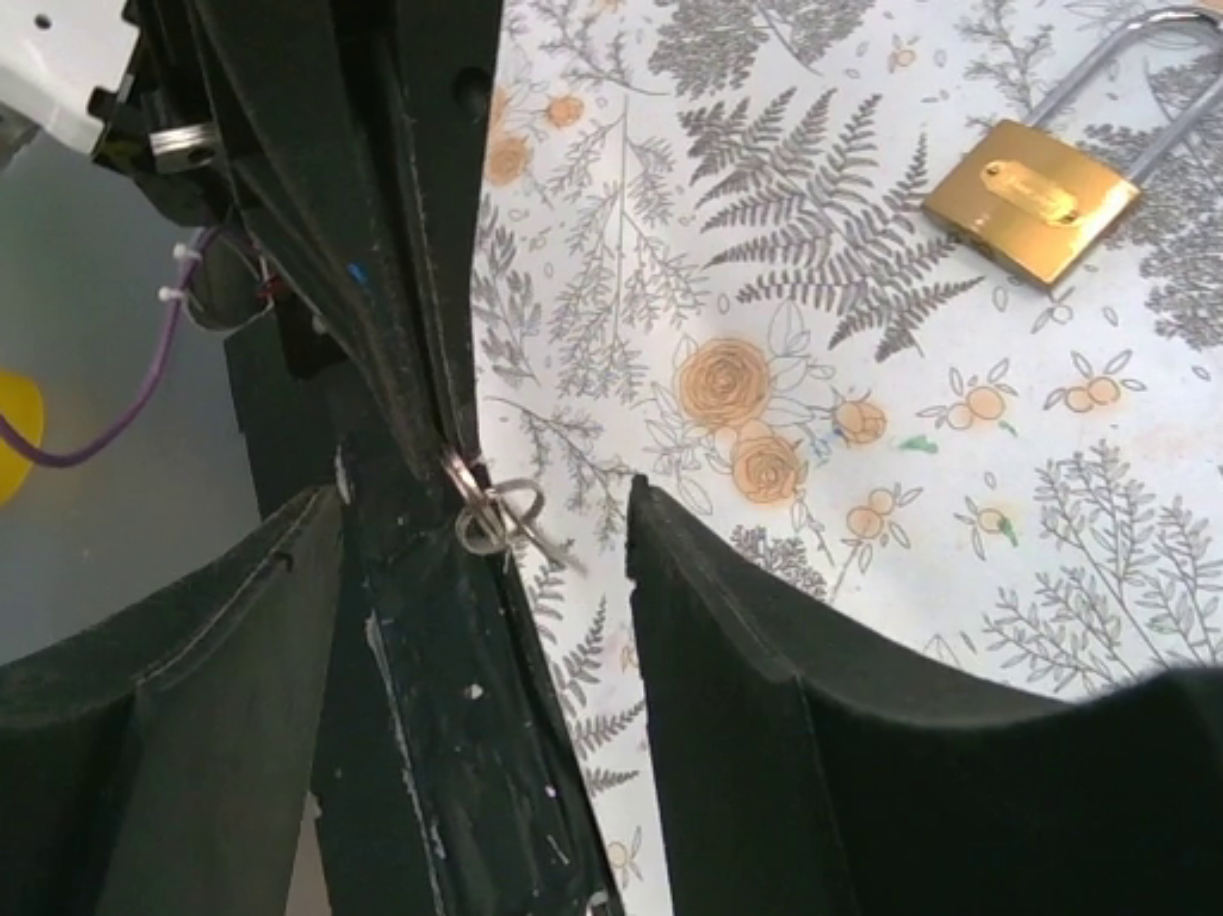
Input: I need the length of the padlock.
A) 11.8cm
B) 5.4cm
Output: A) 11.8cm
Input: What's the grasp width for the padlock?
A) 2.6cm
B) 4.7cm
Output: B) 4.7cm
